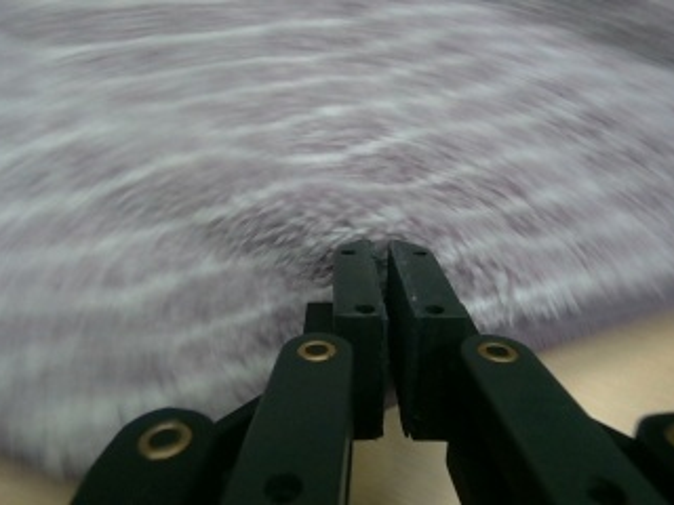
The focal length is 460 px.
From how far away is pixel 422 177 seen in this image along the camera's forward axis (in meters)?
0.163

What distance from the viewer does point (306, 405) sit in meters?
0.060

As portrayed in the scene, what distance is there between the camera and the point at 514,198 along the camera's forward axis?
161 mm

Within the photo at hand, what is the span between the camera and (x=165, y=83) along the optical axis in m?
0.175

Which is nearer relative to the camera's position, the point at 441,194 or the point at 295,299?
the point at 295,299

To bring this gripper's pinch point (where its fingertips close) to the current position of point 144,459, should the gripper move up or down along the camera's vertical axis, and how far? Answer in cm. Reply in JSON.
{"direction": "down", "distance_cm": 1.7}

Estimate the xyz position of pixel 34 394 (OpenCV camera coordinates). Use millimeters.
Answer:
(-67, 32, 101)

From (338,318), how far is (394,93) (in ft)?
0.424

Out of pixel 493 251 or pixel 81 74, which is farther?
pixel 81 74

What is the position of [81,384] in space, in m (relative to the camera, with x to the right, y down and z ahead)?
(-0.058, 0.030, 0.103)

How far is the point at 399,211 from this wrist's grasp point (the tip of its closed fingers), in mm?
42

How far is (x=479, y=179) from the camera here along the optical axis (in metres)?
0.164

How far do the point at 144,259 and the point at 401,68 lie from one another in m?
0.129

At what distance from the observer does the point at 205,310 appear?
4.65 inches

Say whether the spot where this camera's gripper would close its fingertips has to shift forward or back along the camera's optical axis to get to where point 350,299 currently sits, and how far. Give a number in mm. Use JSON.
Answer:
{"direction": "back", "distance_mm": 27}

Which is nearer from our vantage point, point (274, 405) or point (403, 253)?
point (274, 405)

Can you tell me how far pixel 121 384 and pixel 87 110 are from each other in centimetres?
11.1

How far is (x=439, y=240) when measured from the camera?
141 mm

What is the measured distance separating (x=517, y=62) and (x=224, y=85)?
4.91 inches

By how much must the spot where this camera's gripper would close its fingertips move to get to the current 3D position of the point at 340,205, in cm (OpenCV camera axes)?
(-0.8, -2.2, 3.0)

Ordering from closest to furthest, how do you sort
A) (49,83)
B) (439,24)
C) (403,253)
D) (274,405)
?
(274,405) < (403,253) < (49,83) < (439,24)

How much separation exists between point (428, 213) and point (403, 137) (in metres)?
0.038

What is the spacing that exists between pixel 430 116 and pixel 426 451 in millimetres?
124

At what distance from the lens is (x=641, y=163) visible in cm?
17.7

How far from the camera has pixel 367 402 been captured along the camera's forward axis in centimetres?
8.1

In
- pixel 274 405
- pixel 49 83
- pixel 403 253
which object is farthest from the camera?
pixel 49 83

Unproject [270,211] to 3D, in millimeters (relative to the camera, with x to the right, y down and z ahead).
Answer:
(-20, -12, 138)
